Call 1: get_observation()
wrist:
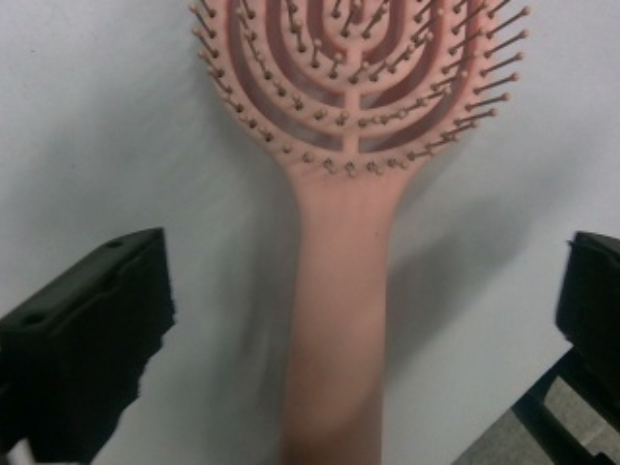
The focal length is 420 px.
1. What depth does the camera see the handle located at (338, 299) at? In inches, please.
3.5 in
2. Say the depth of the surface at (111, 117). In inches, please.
4.5 in
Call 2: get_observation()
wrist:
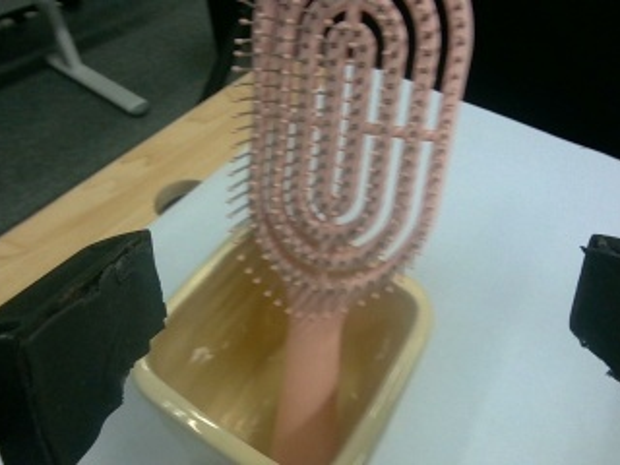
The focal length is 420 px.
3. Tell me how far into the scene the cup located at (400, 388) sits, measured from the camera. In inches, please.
5.2 in
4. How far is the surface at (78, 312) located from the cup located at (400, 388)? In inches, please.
4.0 in
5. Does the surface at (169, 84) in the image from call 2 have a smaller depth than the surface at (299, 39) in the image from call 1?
no
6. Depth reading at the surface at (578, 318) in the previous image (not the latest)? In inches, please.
3.3 in
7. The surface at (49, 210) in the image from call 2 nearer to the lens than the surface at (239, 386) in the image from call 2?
no
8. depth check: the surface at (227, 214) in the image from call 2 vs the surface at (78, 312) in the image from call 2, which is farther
the surface at (227, 214) in the image from call 2
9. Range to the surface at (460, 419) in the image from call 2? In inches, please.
9.1 in
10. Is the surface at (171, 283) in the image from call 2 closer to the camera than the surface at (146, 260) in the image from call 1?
no
